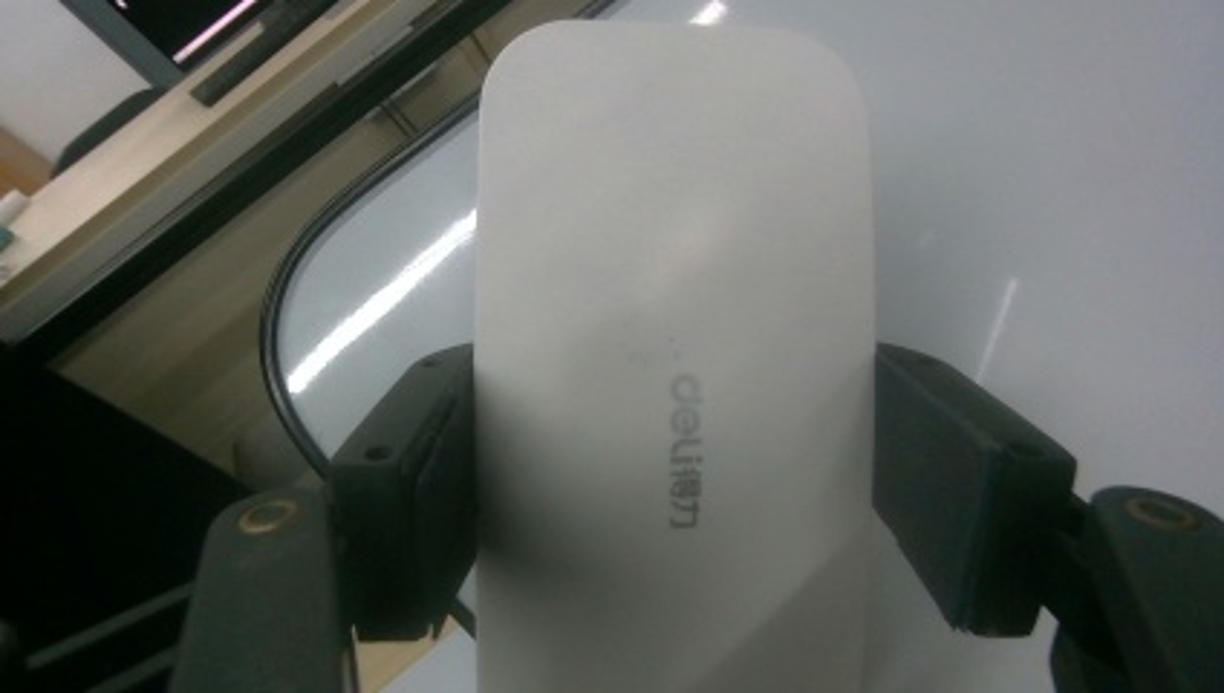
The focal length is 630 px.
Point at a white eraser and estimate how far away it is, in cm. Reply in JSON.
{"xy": [676, 304], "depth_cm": 9.1}
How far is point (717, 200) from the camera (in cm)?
9.2
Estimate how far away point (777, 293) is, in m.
0.09
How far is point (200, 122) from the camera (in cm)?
108.5
